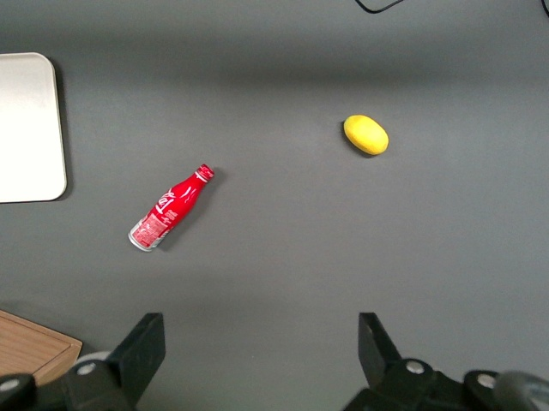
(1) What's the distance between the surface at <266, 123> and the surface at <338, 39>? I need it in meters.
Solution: About 0.180 meters.
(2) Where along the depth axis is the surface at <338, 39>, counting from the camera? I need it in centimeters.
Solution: About 56.1 centimeters.
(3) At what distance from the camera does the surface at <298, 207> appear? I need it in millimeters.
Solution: About 592 millimeters.
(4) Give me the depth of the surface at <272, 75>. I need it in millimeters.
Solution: About 567 millimeters.
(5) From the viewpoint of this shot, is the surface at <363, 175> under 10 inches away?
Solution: No.
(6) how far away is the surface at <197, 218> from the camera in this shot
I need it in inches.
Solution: About 23.3 inches.
